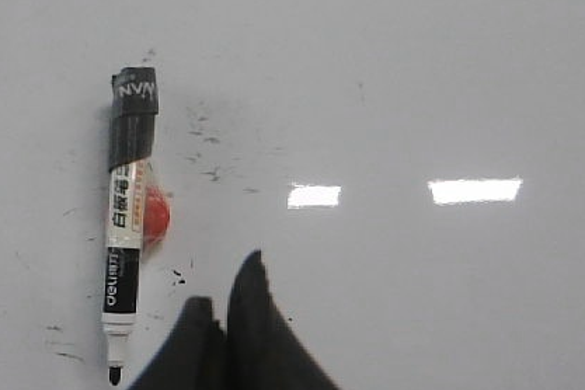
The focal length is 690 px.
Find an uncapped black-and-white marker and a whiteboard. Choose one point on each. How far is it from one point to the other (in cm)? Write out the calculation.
Uncapped black-and-white marker: at (125, 247), depth ≈ 29.8 cm
Whiteboard: at (484, 21), depth ≈ 32.6 cm
Gap across the image ≈ 19.5 cm
Depth gap = 32.6 - 29.8 = 2.8 cm
Total distance = sqrt(gap across the image^2 + depth gap^2) = sqrt(19.5^2 + 2.8^2) = 19.7 cm
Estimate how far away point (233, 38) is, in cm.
33.0
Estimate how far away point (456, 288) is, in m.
0.314
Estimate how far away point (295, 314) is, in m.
0.319
